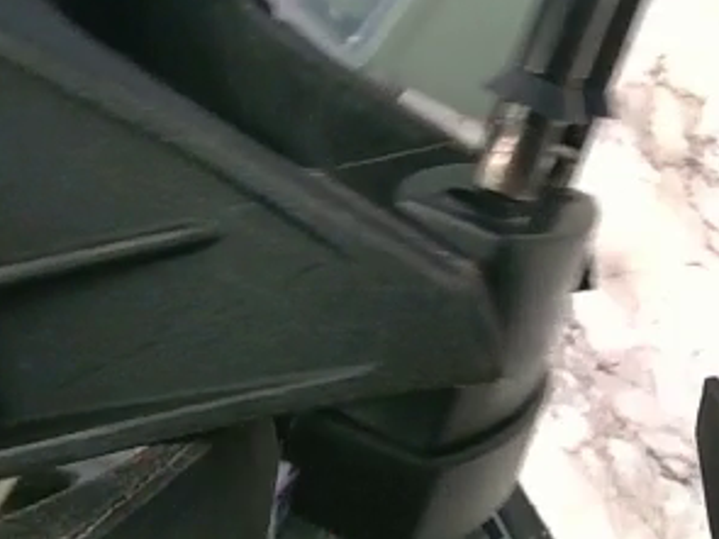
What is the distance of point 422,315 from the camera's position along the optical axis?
0.112m

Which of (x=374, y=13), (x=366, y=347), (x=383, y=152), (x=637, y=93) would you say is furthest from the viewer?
(x=374, y=13)

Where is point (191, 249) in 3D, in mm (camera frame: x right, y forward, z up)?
(-20, 121, 2)

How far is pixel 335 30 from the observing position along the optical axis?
58.1 cm

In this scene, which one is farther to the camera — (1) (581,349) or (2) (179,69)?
(1) (581,349)

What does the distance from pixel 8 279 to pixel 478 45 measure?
50.5cm

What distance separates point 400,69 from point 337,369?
489mm

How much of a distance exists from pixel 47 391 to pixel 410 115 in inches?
3.00

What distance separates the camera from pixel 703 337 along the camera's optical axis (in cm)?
42.4

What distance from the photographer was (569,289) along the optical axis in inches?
5.50

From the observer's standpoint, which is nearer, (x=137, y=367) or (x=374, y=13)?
(x=137, y=367)

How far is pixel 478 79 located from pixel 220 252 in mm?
515

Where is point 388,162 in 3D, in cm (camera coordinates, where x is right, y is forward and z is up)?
(0.6, 17.3, 1.9)

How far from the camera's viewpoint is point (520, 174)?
117 mm

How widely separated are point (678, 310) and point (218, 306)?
1.196 ft

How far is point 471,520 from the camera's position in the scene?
135 millimetres

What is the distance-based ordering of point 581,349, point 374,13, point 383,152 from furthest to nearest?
1. point 374,13
2. point 581,349
3. point 383,152

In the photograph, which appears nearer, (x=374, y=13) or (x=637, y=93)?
(x=637, y=93)

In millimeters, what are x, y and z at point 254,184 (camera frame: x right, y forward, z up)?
(-12, 116, 10)

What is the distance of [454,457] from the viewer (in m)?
0.126

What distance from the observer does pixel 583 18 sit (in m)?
0.111

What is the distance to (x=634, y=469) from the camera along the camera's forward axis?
42.8cm

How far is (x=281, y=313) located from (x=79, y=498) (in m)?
0.030
